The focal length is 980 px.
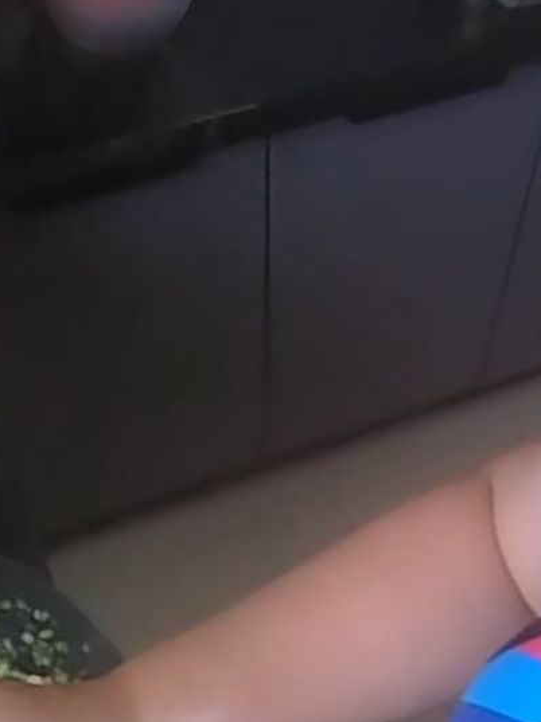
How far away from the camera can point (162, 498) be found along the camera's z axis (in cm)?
140.4

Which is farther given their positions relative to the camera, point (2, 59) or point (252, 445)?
point (252, 445)

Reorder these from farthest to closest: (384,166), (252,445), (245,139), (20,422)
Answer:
(252,445) → (20,422) → (384,166) → (245,139)

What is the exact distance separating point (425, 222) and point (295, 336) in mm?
224

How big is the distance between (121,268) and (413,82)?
0.36 metres

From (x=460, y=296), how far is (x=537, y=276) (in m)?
0.11

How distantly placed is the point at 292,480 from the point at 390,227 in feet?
1.55

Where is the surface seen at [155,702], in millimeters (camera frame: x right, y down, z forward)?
(-41, 119, 345)

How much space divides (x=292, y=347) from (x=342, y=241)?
0.18 meters

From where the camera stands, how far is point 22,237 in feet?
3.15

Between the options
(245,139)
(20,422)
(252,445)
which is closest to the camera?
(245,139)

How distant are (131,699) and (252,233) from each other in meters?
0.80

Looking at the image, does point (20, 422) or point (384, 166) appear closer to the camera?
point (384, 166)

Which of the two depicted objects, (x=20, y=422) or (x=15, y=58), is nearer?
(x=15, y=58)

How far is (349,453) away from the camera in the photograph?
1.50 m

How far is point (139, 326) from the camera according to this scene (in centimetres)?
116.0

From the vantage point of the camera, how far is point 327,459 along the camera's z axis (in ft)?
4.88

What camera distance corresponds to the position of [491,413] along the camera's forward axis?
62.66 inches

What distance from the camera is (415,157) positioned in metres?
1.09

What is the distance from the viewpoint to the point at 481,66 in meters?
1.05

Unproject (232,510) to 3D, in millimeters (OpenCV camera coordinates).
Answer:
(-59, 222, 1476)

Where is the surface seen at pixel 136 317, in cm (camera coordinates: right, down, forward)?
(-15.8, -5.1, 114.8)

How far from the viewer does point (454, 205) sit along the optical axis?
3.863 feet
